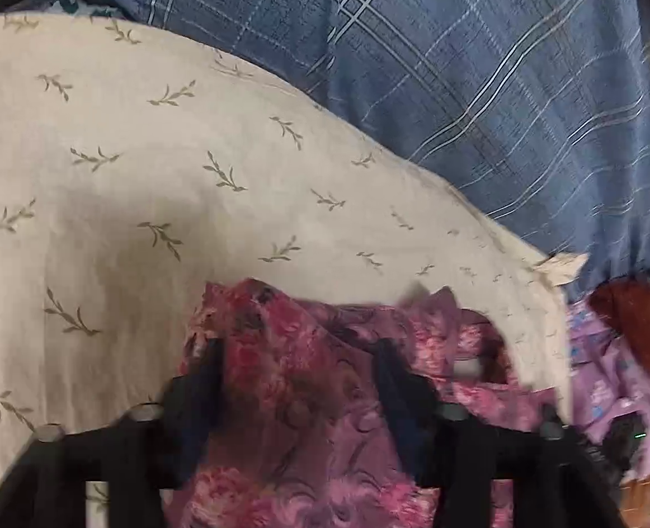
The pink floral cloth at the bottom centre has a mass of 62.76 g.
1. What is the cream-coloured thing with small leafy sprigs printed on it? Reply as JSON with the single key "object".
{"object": "pillow"}
2. Say which is nearer to the lens: the spot at (539, 230) or the sprig-print pillow at (92, 182).
sprig-print pillow at (92, 182)
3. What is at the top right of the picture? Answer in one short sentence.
It is a blue fabric with pale lines across it.
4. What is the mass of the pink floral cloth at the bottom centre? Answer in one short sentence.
The pink floral cloth has a mass of 62.76 g.
5. Has the spot at (14, 324) got more than 160 millimetres of space between it and the camera? Yes or no?
No
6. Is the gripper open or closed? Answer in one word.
Open
